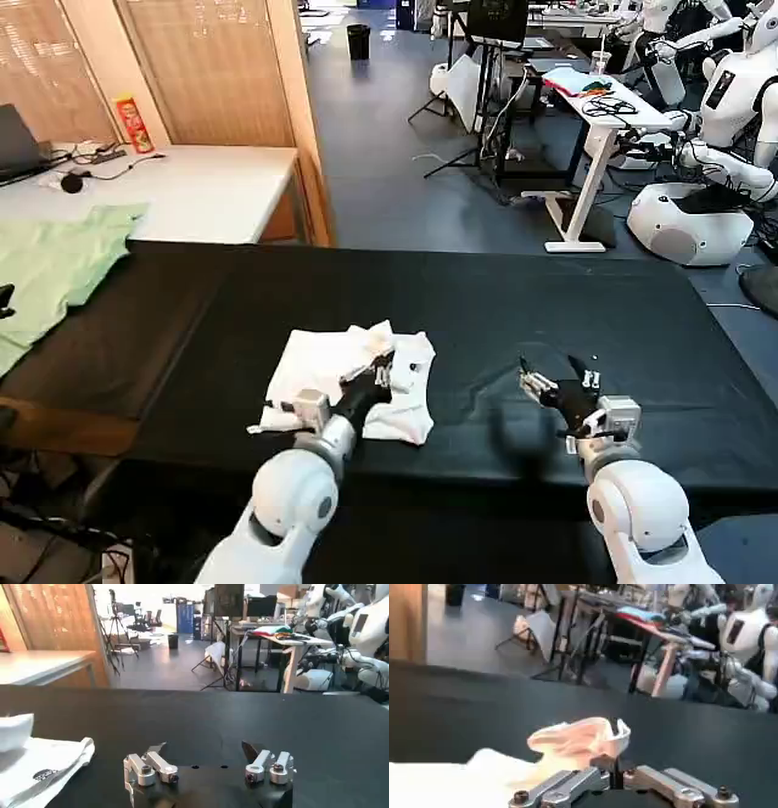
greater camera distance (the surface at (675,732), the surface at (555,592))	the surface at (555,592)
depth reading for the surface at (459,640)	3.470 metres
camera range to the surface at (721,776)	0.446 metres
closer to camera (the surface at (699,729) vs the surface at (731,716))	the surface at (699,729)
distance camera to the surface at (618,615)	2.102 metres
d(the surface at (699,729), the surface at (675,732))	0.071 metres
